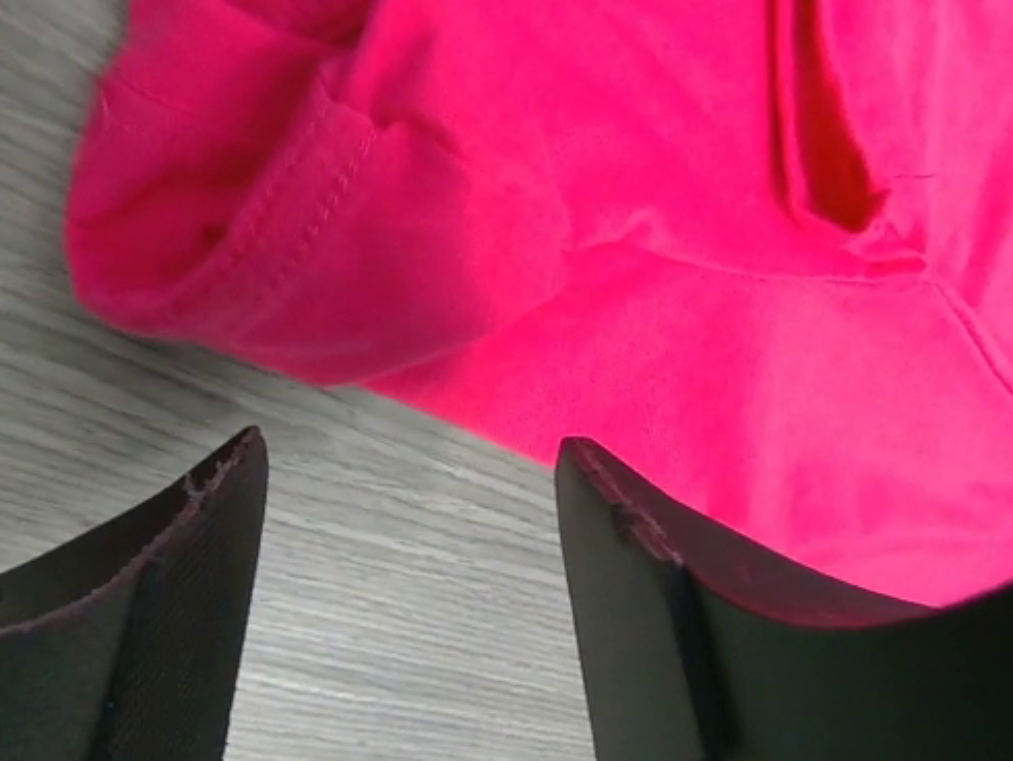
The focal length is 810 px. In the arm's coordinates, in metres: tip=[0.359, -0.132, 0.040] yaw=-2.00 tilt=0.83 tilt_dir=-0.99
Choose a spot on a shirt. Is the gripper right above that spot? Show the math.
Shirt: at (600, 129)
Spot straight below the gripper: (353, 421)
Gap right in the picture ≈ 0.061 m
Gap up in the picture ≈ 0.062 m
Picture right, in the arm's axes = (cos(yaw), sin(yaw)) = (cos(-2.00), sin(-2.00)) = (-0.416, -0.909)
Picture up, in the arm's axes = (-sin(yaw), cos(yaw)) = (0.909, -0.416)
Move = gap right · picture right + gap up · picture up = 0.061 · (-0.416, -0.909) + 0.062 · (0.909, -0.416) = (0.031, -0.081) m
New position = tip + move = (0.359, -0.132) + (0.031, -0.081) = (0.390, -0.213) m
Length of the move = √(0.031² + (-0.081)²) = 0.087 m
Lined up (within 0.02 m)? 0.087 ≥ 0.02, so no
